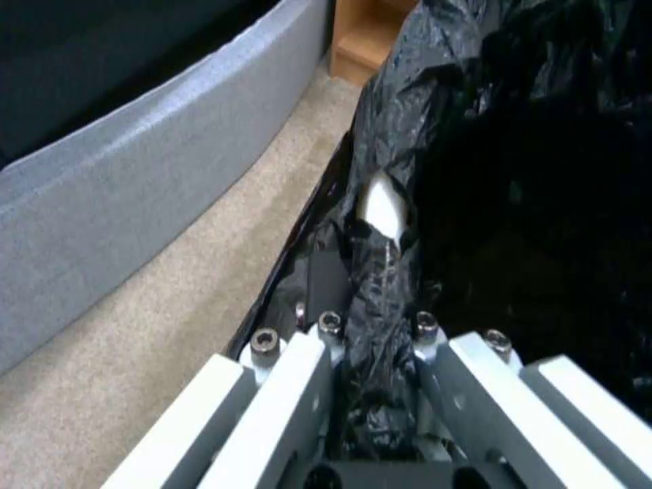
Does the spot at pixel (159, 161) or the spot at pixel (318, 51) sit farther from the camera?
=> The spot at pixel (318, 51) is further.
Tell me: the spot at pixel (244, 255) or the spot at pixel (210, 336), which is nearer the camera?
=> The spot at pixel (210, 336) is in front.
How far back from the lens is the spot at pixel (265, 54)? Measure in m.
=> I'd say 0.604 m.
So how far away from us is the spot at pixel (197, 35) in this picture? Measure in m.
=> Roughly 0.511 m.
the depth at the spot at pixel (179, 337)? Measure in m.
=> Roughly 0.488 m.
